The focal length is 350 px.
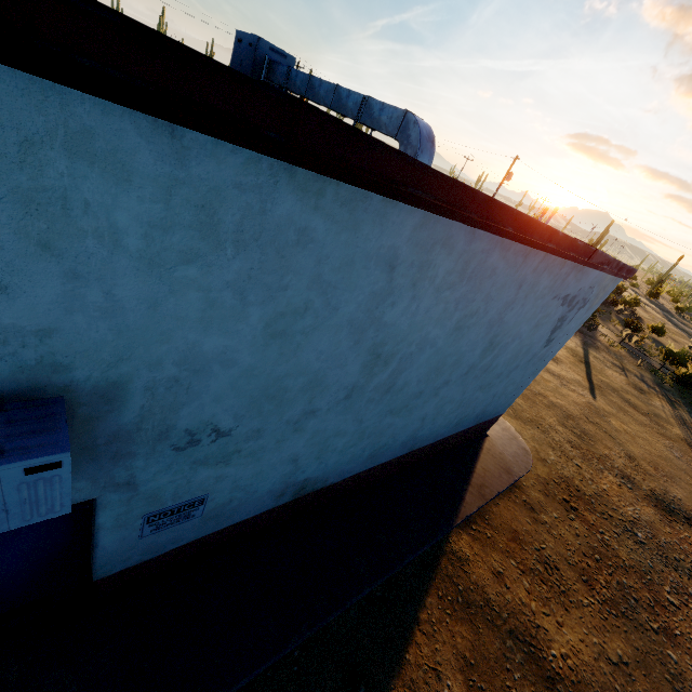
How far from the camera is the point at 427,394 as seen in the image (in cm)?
504

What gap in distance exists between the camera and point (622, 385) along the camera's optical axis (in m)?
18.1

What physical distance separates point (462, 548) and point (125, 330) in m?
6.53

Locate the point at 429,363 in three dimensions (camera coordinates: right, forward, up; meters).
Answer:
(1.07, 4.40, -0.23)

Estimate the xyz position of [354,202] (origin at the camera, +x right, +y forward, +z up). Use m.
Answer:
(0.05, 2.17, 0.90)

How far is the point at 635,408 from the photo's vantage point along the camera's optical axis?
16.2 metres

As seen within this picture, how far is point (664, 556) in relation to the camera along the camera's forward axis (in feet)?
26.9

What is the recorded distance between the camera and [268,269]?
2.14 m

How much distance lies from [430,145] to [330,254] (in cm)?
413

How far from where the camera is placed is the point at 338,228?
2.24 metres

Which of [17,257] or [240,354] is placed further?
[240,354]

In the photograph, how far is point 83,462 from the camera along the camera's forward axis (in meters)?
2.29

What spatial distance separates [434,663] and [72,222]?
20.0ft

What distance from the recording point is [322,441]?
4105 mm

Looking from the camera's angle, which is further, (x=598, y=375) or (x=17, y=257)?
(x=598, y=375)

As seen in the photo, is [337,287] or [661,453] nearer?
[337,287]

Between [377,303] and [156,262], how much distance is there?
68.7 inches

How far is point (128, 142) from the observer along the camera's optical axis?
4.53 ft

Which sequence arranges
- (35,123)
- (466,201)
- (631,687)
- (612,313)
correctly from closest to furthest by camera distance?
(35,123), (466,201), (631,687), (612,313)

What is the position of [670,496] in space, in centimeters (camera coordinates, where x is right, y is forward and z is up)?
(995, 1059, -462)

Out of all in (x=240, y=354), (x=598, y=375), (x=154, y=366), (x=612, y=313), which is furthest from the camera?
(x=612, y=313)

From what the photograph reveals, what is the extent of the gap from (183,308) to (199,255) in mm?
340

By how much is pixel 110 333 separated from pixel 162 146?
0.99 metres
